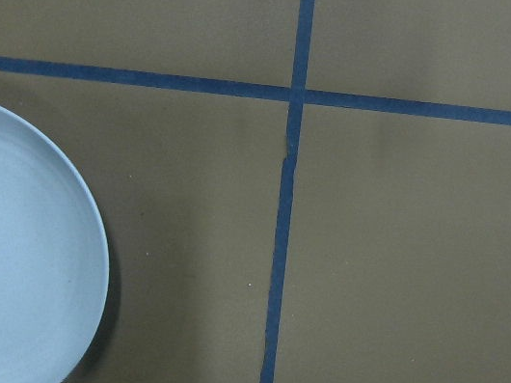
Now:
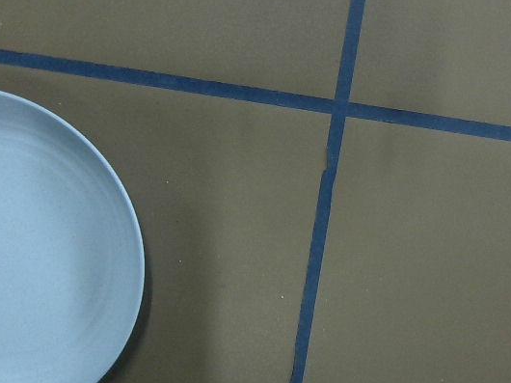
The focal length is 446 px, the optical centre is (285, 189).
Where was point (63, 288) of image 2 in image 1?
[32, 286]
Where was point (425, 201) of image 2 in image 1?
[386, 183]
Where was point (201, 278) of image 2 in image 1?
[169, 269]
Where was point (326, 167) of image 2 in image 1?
[286, 154]
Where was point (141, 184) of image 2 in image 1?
[104, 179]
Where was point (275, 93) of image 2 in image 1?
[232, 83]
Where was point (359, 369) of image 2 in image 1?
[329, 354]
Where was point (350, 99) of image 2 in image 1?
[306, 86]
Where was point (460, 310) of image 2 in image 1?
[427, 290]
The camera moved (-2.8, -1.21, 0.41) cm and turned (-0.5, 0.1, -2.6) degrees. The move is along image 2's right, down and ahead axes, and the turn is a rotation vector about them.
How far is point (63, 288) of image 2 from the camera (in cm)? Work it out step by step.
In image 1: (32, 286)
Lens distortion: small
Corrected for the turn = (32, 286) rotated by (0.5, -0.1, 2.6) degrees = (27, 270)
Shift in x = 27 - 63 = -36 px
Pixels from centre = 27 - 285 = -258 px
Depth = (focal length * move right - pixels from centre * move ahead) / shift = (446 * (-2.8) - (-258) * 0.41) / (-36) = (-1248.8 - (-105.78)) / (-36) = -1143.02 / (-36) = 31.8 cm
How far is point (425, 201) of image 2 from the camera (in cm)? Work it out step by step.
In image 1: (386, 183)
Lens distortion: small
Corrected for the turn = (386, 183) rotated by (0.5, -0.1, 2.6) degrees = (385, 184)
Shift in x = 385 - 425 = -40 px
Pixels from centre = 385 - 285 = 100 px
Depth = (focal length * move right - pixels from centre * move ahead) / shift = (446 * (-2.8) - 100 * 0.41) / (-40) = (-1248.8 - 41) / (-40) = -1289.8 / (-40) = 32.2 cm
